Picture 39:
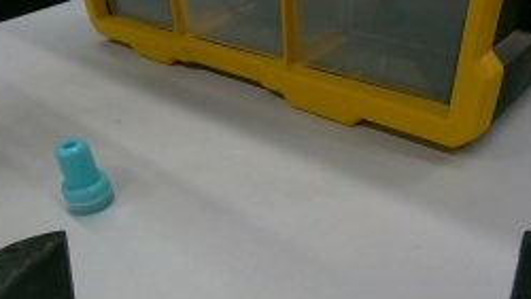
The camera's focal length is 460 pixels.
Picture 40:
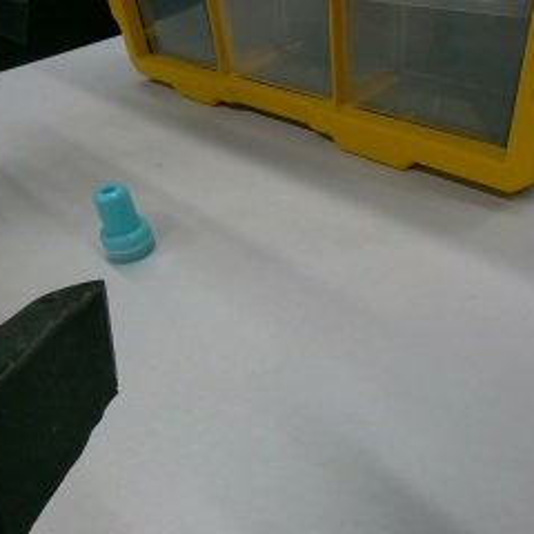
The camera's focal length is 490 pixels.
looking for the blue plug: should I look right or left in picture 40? left
